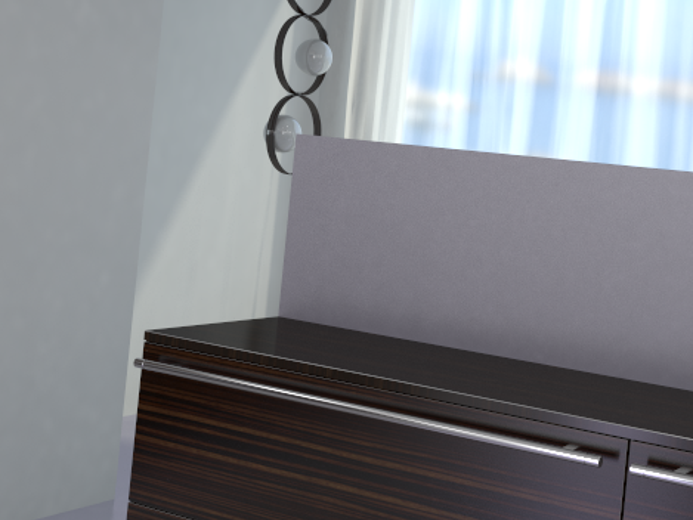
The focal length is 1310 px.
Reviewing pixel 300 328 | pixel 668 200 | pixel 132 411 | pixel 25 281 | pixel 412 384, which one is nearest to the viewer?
pixel 412 384

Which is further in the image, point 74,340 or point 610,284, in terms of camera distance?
point 74,340

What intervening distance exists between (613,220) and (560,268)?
0.53ft

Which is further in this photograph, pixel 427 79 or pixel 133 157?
pixel 427 79

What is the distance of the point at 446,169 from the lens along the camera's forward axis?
297 cm

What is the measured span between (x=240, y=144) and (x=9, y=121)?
2370 millimetres

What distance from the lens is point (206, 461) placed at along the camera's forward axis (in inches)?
109

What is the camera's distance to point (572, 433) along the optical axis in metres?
2.30

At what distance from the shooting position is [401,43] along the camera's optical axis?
6.46 meters

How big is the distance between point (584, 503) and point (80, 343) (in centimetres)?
247

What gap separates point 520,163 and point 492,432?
0.71 m

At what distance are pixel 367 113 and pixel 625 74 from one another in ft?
4.54

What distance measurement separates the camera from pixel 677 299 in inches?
105

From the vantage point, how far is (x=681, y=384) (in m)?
2.68

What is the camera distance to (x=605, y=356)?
2.77 metres

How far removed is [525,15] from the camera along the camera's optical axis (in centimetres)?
606

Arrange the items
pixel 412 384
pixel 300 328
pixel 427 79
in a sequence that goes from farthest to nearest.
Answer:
pixel 427 79 > pixel 300 328 > pixel 412 384

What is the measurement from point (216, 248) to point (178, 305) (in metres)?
0.35

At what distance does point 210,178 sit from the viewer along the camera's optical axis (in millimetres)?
6190

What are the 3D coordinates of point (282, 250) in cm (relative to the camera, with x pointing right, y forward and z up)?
(-32, 674, 5)

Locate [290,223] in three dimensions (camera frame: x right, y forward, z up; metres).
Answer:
(-0.13, 3.21, 0.09)

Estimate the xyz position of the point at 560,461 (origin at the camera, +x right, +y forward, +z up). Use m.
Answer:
(0.38, 2.32, -0.35)

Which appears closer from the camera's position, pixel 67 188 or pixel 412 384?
pixel 412 384
